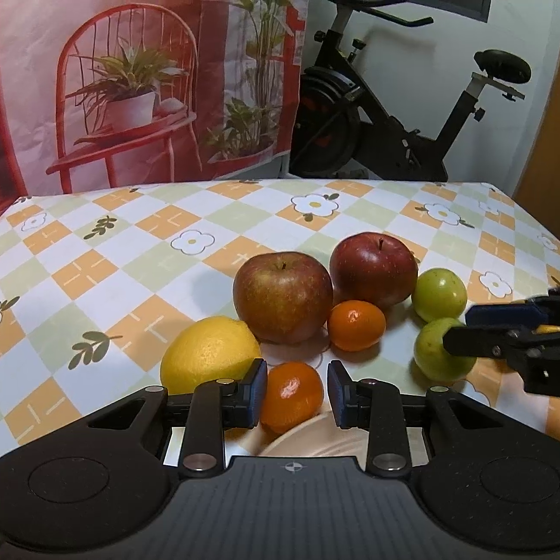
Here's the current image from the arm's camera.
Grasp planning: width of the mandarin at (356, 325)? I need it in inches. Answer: Around 1.6 in
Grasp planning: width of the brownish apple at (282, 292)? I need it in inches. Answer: Around 2.6 in
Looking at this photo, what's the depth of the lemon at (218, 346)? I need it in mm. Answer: Around 163 mm
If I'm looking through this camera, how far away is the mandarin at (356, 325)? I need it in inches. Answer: Around 8.3 in
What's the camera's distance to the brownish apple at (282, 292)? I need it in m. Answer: Around 0.194 m
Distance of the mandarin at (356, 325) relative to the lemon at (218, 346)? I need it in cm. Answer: Around 9.5 cm
